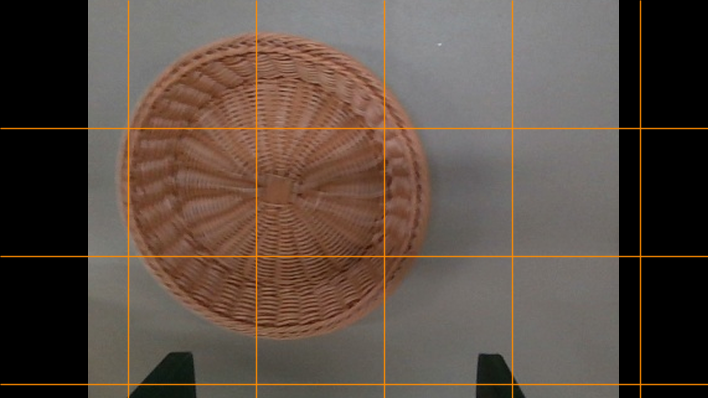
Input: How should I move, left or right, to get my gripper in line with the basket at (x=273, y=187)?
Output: left
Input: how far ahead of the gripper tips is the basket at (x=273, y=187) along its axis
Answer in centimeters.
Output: 33.6 centimetres
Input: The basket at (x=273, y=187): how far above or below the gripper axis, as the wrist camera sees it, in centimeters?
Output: 1.7 centimetres up
